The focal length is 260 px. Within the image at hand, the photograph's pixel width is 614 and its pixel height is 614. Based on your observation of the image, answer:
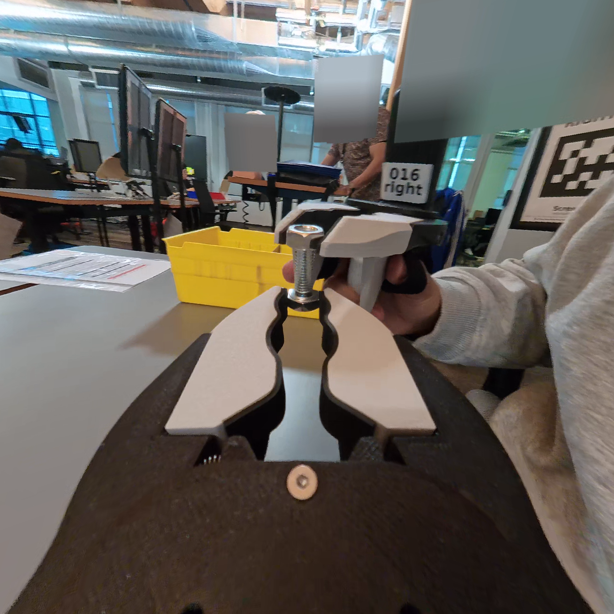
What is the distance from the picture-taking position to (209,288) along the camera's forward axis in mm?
409

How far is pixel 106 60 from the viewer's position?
440.1cm

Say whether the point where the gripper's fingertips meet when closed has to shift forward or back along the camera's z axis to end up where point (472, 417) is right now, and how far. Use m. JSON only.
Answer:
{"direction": "back", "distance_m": 0.078}

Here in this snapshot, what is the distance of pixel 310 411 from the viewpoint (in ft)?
0.785

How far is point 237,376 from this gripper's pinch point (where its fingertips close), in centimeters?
7.6

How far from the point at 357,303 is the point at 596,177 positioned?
34.40 inches

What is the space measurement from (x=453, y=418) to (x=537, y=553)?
0.026 m

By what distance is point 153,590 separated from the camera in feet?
0.125

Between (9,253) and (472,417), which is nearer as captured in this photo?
(472,417)

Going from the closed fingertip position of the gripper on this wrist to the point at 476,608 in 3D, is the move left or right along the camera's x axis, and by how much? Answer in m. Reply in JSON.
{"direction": "right", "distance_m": 0.026}

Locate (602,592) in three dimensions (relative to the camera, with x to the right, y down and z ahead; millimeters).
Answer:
(159, 153, 139)

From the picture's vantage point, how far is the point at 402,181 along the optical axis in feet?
0.700

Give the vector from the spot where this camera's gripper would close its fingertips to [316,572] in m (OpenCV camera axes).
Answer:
(0.003, 0.050, -0.105)

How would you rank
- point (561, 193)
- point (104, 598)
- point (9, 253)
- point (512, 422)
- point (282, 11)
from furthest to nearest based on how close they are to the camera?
point (282, 11)
point (9, 253)
point (561, 193)
point (512, 422)
point (104, 598)

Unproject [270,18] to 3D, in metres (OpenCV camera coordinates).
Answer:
(-0.541, -4.300, 3.843)

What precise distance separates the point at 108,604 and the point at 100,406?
0.779ft

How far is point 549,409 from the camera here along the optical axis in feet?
0.719

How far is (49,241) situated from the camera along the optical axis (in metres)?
2.654

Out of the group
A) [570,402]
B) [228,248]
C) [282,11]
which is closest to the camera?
[570,402]

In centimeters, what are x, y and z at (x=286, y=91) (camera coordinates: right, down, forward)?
(-21.6, -225.5, 269.3)

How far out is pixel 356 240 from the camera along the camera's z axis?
117mm

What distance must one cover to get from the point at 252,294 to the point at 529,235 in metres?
3.036

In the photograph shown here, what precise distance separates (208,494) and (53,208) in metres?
2.735

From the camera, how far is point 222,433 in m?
0.063

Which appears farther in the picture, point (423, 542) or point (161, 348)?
point (161, 348)

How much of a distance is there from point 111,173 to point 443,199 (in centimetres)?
274.7

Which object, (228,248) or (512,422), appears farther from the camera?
(228,248)
